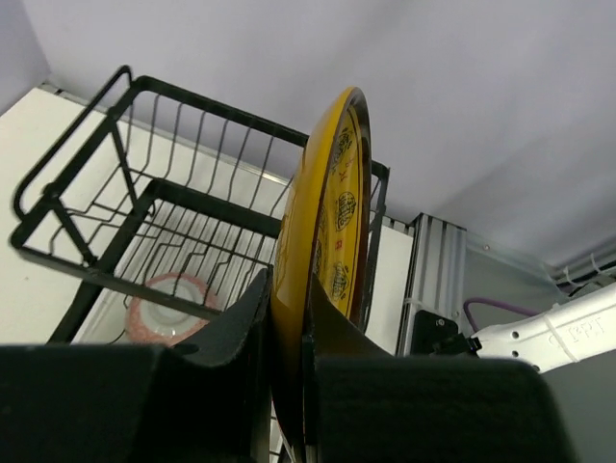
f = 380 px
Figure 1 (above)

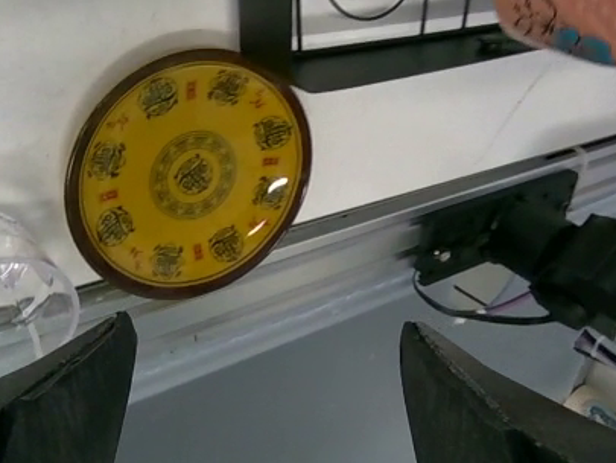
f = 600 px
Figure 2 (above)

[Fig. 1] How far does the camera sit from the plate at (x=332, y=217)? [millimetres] It's roughly 202 millimetres from the lens.
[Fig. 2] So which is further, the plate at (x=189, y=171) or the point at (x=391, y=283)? Farther: the point at (x=391, y=283)
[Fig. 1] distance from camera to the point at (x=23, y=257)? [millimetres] Close to 265 millimetres.
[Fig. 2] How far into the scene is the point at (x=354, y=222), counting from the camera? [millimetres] Roughly 452 millimetres from the viewpoint.
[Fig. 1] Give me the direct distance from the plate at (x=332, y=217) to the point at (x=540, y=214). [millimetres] It comes to 565 millimetres.
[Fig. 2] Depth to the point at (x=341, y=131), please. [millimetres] That's 404 millimetres.
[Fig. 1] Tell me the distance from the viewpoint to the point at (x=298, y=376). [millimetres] Roughly 88 millimetres from the viewpoint.
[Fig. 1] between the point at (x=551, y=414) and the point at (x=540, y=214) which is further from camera My answer is the point at (x=540, y=214).
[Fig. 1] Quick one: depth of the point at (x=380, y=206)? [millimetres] Depth: 367 millimetres.
